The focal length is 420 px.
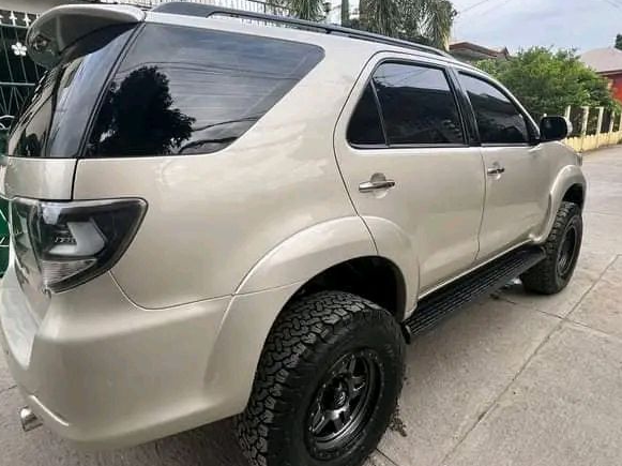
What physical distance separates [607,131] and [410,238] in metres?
21.2

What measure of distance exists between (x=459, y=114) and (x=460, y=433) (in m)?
1.63

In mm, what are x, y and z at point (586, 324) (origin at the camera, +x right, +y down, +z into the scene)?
(1915, 629, 2959)

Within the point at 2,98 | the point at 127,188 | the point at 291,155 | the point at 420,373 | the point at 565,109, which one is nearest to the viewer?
the point at 127,188

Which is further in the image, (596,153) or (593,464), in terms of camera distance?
(596,153)

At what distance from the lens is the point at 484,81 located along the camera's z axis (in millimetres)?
2672

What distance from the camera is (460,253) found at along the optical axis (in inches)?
89.9

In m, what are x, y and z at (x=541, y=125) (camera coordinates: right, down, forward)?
(1.64, -0.77, 2.96)

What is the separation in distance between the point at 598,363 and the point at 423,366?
1.02 metres

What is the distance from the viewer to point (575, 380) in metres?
2.35

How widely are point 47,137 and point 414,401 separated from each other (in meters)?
2.04

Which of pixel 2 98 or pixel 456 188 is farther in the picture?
pixel 2 98

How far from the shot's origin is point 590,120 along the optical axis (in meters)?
15.9

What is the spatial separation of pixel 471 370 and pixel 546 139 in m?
1.69

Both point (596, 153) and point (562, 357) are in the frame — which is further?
point (596, 153)

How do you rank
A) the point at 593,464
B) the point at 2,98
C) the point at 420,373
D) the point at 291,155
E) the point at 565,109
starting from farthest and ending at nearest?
the point at 565,109 > the point at 2,98 > the point at 420,373 > the point at 593,464 > the point at 291,155

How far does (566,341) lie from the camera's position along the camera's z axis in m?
2.75

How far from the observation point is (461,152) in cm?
219

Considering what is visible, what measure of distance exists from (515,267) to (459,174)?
102 centimetres

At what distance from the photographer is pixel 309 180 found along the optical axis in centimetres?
144

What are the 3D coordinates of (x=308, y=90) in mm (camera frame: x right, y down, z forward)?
(-8, -515, 1488)

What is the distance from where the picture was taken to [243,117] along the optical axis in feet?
4.33

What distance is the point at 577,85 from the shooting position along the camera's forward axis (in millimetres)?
13422
